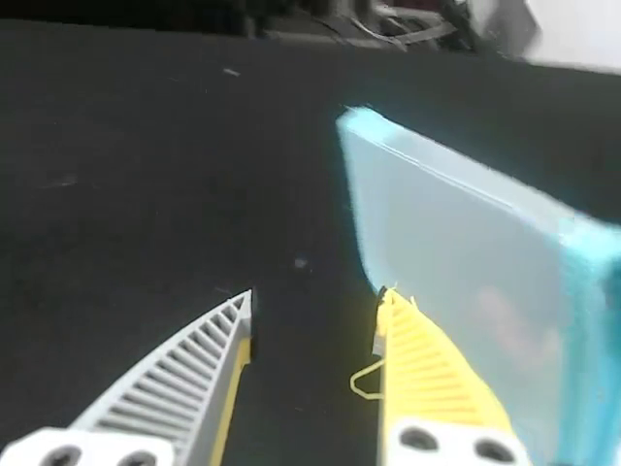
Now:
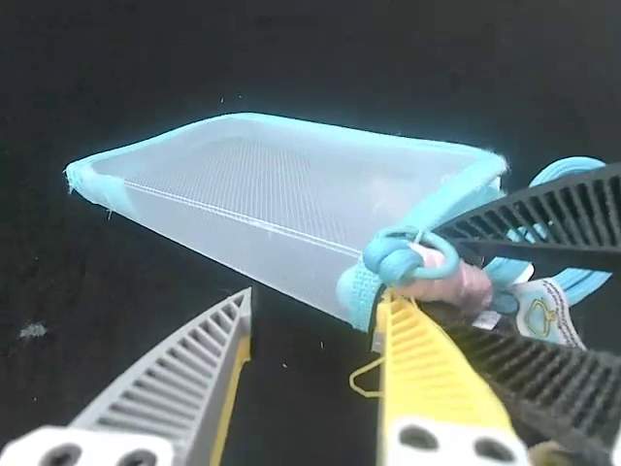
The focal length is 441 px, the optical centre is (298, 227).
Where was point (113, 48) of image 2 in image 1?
[265, 147]
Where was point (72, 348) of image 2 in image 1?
hidden
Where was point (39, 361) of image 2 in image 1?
hidden
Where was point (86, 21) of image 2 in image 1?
[248, 123]
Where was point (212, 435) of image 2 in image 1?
on the gripper
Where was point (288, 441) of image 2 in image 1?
out of view
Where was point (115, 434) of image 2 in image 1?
on the gripper
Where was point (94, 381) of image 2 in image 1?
hidden
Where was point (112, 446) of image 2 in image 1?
on the gripper
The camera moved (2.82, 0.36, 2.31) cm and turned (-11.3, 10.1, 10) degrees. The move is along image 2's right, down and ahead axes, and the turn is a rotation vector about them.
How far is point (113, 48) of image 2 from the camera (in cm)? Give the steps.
Same point in image 1: (265, 147)
Lens distortion: small
Corrected for the turn = (265, 147) rotated by (11.3, -10.1, -10) degrees = (158, 63)
Shift in x = 158 − 113 = 45 px
Pixels from centre = 158 − 298 = -140 px
Depth = (focal length × move right − pixels from centre × move ahead) ÷ shift = (441 × 2.82 − (-140) × 2.31) ÷ 45 = (1243.62 − (-323.4)) ÷ 45 = 1567.02 ÷ 45 = 34.8 cm
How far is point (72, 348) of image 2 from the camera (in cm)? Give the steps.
Same point in image 1: hidden, so can't triangulate
Estimated depth ≈ 26.9 cm
